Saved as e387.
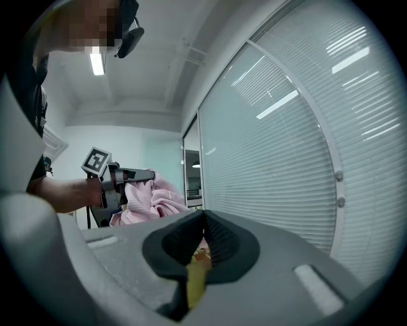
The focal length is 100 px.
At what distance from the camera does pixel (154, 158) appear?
Approximately 193.5 centimeters.
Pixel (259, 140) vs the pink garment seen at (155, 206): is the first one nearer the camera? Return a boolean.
false
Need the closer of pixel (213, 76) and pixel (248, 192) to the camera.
It's pixel (248, 192).
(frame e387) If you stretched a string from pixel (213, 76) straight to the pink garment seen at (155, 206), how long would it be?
My estimate is 160.7 centimeters.
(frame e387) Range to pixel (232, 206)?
Somewhere near 72.2 centimeters.
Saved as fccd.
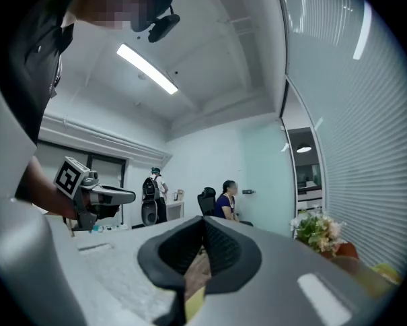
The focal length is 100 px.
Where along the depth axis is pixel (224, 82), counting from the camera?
Maybe 222.8 centimeters.
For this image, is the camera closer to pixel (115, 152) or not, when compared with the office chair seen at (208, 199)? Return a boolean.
false
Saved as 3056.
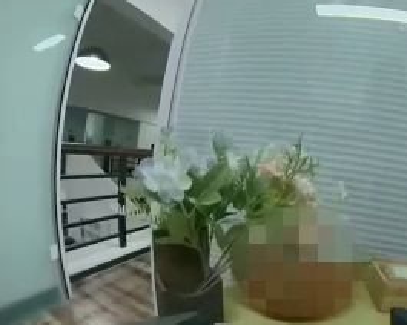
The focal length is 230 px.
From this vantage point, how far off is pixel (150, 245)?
Looks like 239.8 centimeters.
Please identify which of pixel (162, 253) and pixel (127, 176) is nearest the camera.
Pixel (162, 253) is nearer.
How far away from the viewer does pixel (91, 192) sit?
It's about 213.5 centimeters away.
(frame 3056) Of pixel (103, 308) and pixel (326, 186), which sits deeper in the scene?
It's pixel (103, 308).
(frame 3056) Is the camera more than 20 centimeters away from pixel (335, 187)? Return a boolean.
true
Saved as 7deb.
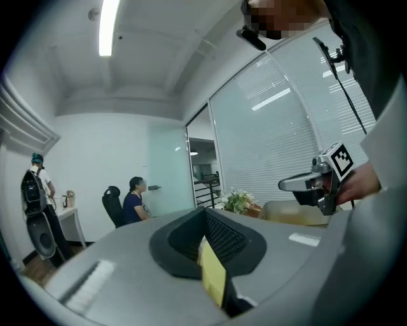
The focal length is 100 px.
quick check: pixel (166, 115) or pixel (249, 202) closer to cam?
The nearer one is pixel (249, 202).
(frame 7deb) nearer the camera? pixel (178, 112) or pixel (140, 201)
Pixel (140, 201) is closer to the camera.
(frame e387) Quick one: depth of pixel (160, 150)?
202.2 centimeters.
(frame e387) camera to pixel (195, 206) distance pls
Estimated at 233.6 centimeters.
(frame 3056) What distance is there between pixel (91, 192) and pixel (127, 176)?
approx 35.2 centimeters
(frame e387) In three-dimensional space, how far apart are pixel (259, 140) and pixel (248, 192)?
34.9 centimeters
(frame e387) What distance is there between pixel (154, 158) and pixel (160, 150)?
Somewhere around 20.8 centimeters.
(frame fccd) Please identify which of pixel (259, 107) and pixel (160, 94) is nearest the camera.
Pixel (259, 107).
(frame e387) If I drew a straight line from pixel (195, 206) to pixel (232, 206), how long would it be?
That's roughly 183.9 centimeters.
